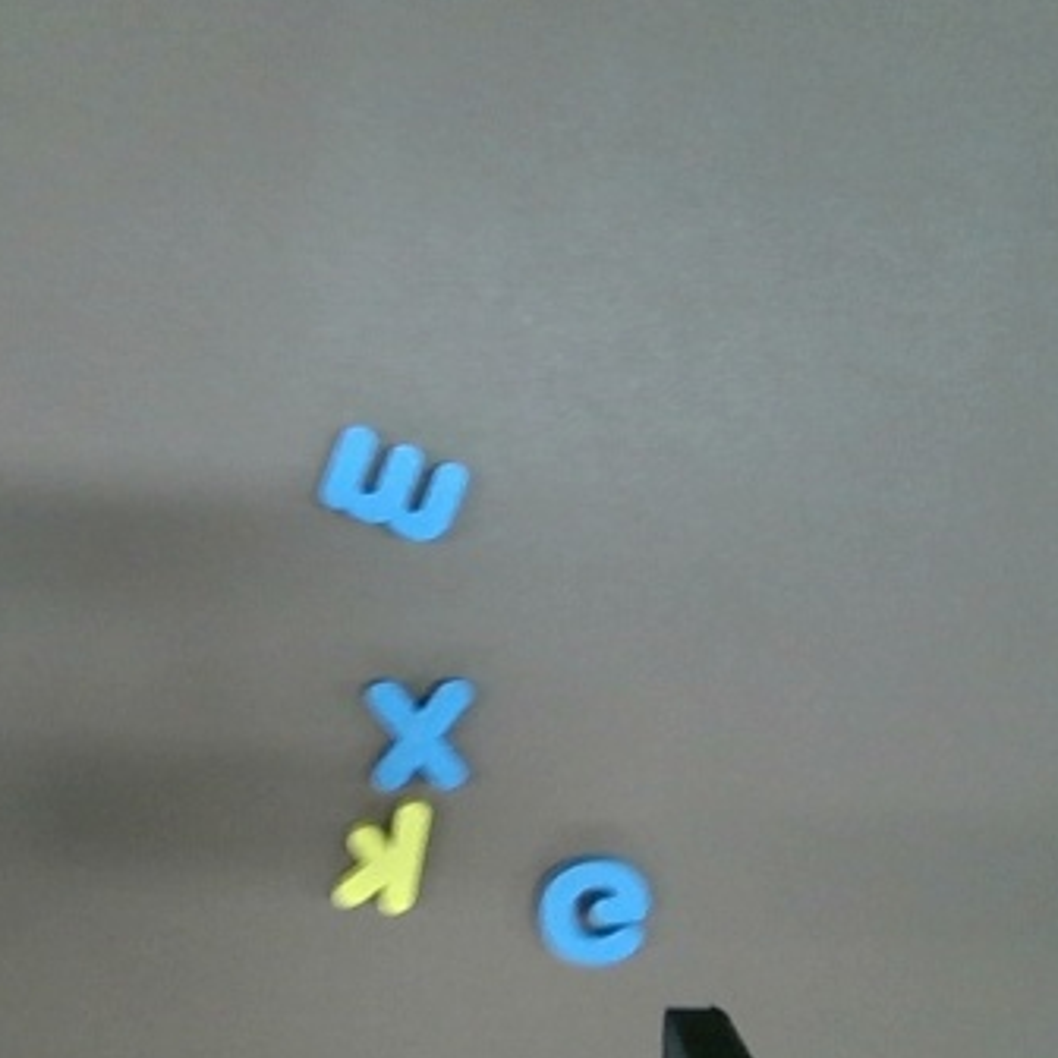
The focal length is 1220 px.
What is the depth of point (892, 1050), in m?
0.373
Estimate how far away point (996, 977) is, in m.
0.371
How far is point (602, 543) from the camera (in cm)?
34.8
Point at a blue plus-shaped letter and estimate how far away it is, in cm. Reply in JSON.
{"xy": [420, 725], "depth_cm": 34.8}
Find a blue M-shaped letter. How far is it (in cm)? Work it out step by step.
Position in the image: (376, 502)
Endpoints: (328, 460), (457, 510)
Span in pixels = sqrt((457 - 328)^2 + (510 - 460)^2) = 138 px
Real span: about 3.8 cm
Depth = focal length * real span / span in pixels = 1220 * 3.8 / 138 = 33.6 cm
